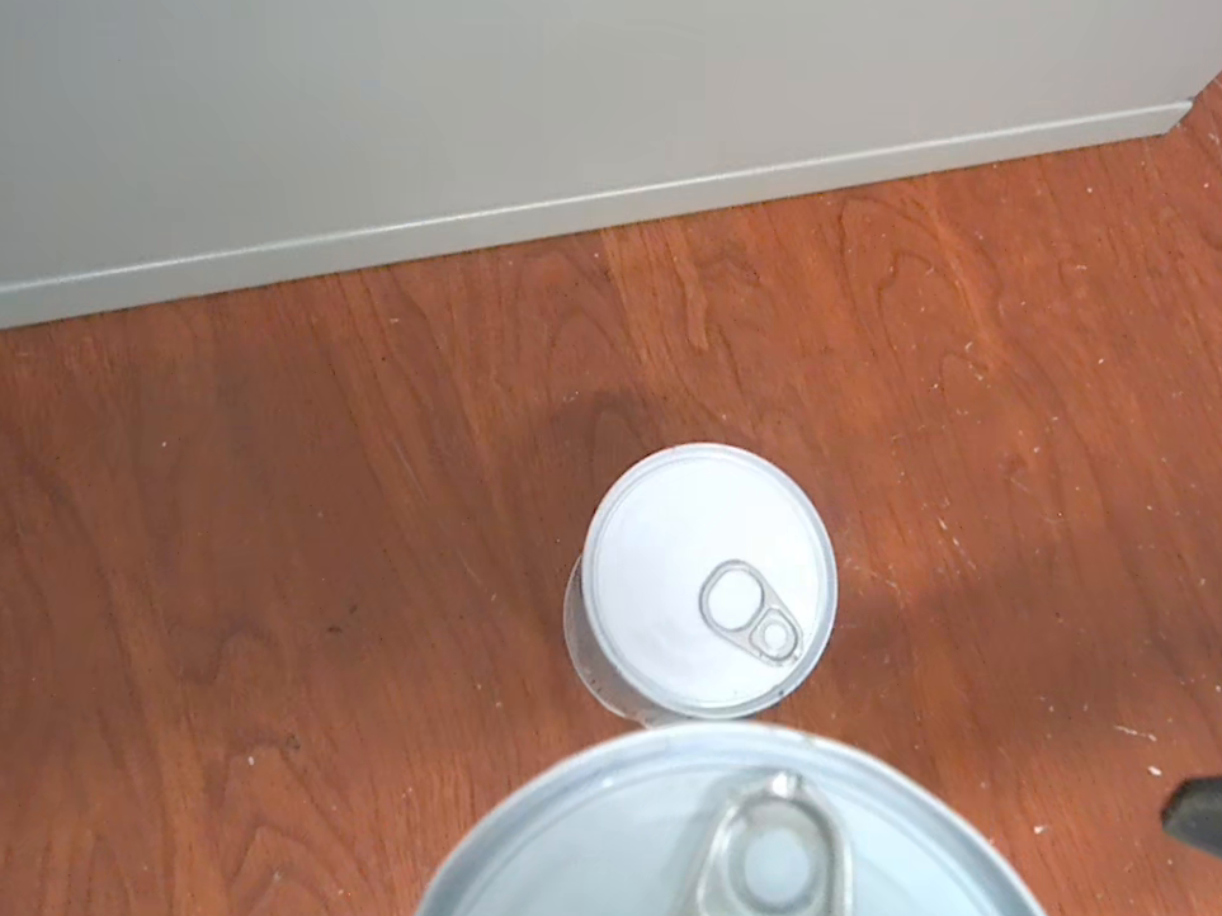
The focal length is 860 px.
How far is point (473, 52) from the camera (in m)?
0.23
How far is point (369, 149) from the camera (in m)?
0.26
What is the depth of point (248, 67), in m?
0.21
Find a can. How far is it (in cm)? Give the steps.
Position in the image: (699, 609)
Edge pixels: (566, 591), (837, 572)
Apparent size = sqrt((837 - 566)^2 + (591 - 572)^2) = 272 px
Actual size ≈ 7.9 cm
Distance from the camera = focal length * actual size / apparent size = 860 * 7.9 / 272 = 25.0 cm
